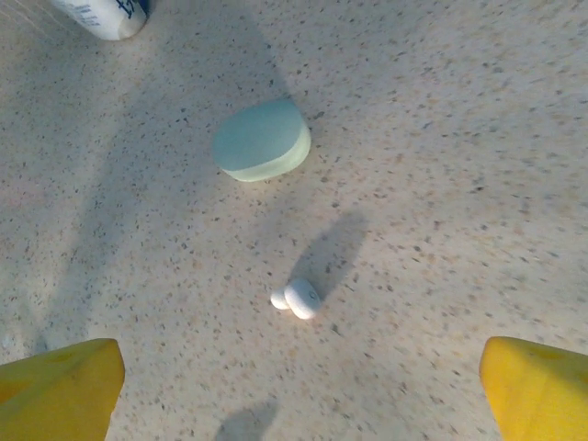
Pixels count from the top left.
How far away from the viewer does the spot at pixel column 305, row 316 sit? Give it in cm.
18.6 cm
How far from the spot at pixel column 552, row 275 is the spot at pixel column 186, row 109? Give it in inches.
9.8 in
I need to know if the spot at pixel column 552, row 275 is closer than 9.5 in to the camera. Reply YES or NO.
YES
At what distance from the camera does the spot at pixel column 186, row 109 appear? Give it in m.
0.267 m
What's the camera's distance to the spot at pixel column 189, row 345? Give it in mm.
214 mm
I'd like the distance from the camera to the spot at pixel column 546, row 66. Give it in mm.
186 mm
